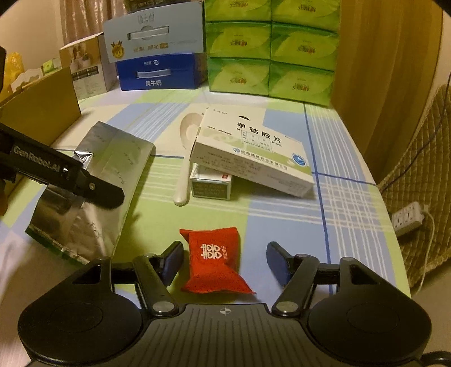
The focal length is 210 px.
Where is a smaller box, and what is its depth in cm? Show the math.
Pixel: (207, 182)
Edge pixels: (189, 179), (231, 183)
Span in the image = sqrt((231 - 189)^2 + (183 - 179)^2) = 42 px
Real span ≈ 3.9 cm
Distance from the camera = focal length * real span / span in the image = 210 * 3.9 / 42 = 19.5 cm
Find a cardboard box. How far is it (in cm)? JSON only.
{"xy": [229, 144], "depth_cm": 18.3}
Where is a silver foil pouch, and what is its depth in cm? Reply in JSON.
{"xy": [83, 231], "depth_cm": 14.3}
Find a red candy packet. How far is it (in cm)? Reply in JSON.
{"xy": [213, 250], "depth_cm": 13.1}
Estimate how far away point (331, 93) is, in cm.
35.6
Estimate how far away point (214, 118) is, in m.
0.204
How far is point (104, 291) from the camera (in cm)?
5.8
